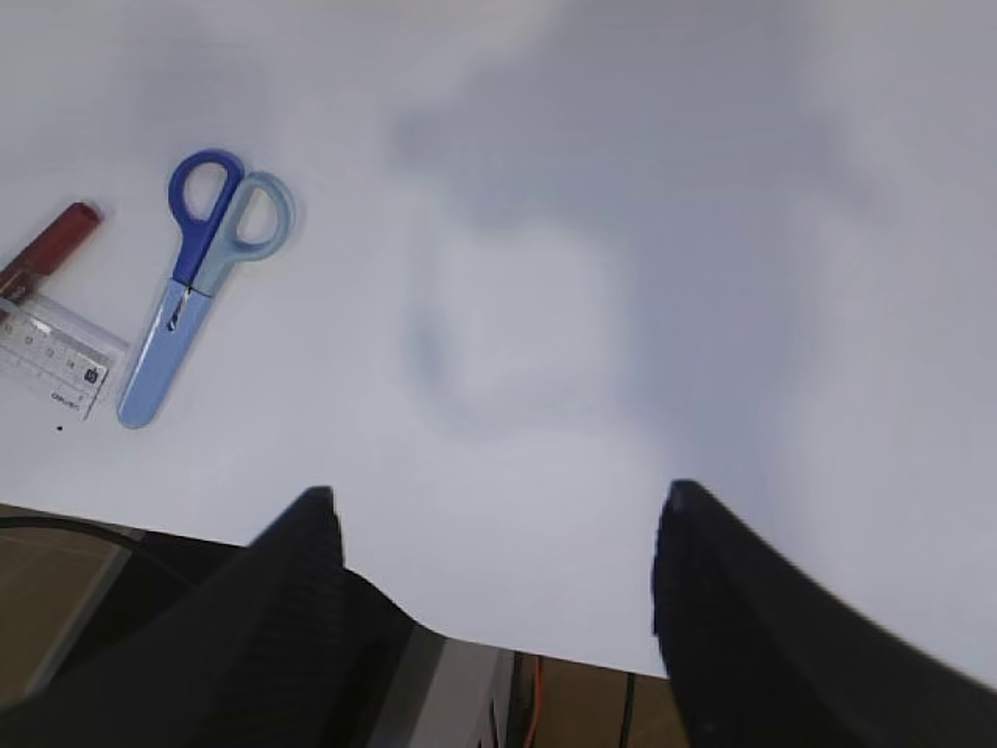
The ruler lies ahead of the gripper tips, along the gripper axis, by 21 cm.
In the photo, the ruler is found to the left of the gripper.
Ignoring sideways offset, the blue scissors are ahead of the fingertips along the approach axis by 20 cm.
Measured sideways from the fingers, the position of the blue scissors is 11 cm to the left.
